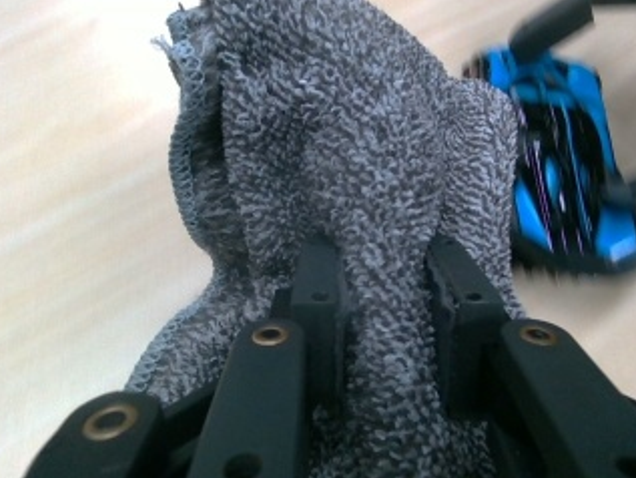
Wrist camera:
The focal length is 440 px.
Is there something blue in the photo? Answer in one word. Yes
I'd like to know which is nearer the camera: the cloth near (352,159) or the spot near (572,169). the cloth
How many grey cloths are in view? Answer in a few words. Just one.
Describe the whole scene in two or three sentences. A grey, fuzzy cloth is bunched up between the black jaws of a gripper, above a pale surface that looks like light wood. To the right, partly hidden behind the cloth, is a blurry blue and black object.
